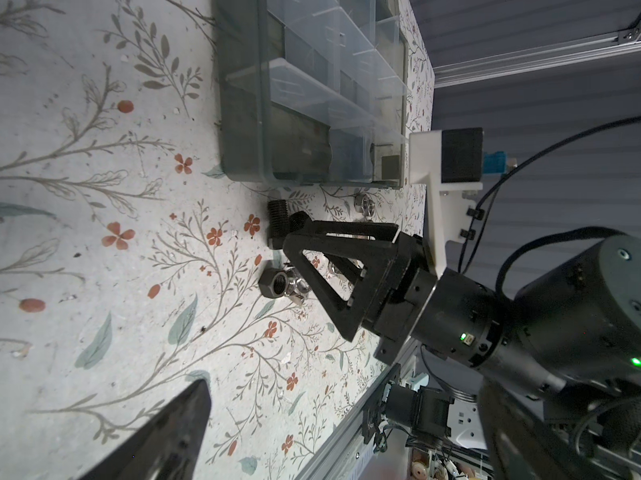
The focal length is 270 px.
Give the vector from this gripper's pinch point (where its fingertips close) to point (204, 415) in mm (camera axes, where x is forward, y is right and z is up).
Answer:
(2, -47, -5)

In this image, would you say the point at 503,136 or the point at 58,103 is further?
the point at 503,136

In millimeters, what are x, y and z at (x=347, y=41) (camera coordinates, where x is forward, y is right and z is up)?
(259, 27, 179)

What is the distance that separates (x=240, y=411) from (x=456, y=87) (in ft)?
2.977

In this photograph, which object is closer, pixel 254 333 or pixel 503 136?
pixel 254 333

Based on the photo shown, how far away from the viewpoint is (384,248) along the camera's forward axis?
0.173 metres

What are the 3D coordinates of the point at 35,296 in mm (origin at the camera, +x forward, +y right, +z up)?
(132, -126, -23)

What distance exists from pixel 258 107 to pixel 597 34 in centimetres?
86.9

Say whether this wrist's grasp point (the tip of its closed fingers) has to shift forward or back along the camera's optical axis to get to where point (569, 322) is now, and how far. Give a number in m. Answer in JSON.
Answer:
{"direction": "forward", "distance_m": 0.037}

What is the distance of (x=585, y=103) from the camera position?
0.600 m

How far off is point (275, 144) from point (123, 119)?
0.115 metres

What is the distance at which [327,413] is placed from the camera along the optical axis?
36.6 cm

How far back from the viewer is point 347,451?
0.427 meters

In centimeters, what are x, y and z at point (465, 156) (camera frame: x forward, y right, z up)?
(15.9, 9.0, 4.8)

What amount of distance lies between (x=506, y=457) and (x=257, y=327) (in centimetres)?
20.4

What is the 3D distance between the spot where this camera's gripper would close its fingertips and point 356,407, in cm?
42.0

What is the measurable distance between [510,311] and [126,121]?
10.19 inches

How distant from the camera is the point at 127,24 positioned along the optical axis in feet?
0.497

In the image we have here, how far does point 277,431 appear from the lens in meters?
0.282

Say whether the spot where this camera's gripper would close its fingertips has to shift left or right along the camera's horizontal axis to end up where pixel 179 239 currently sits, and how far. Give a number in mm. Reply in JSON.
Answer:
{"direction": "left", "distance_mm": 97}

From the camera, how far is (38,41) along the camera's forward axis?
0.127 meters

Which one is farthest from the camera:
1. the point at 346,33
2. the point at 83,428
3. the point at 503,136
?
the point at 503,136

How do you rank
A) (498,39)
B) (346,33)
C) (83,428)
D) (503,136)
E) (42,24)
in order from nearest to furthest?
1. (42,24)
2. (83,428)
3. (346,33)
4. (498,39)
5. (503,136)

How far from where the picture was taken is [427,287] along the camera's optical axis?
0.533ft

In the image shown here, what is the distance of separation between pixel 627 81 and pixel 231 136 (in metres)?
0.898

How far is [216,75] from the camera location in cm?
19.4

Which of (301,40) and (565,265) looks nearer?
(565,265)
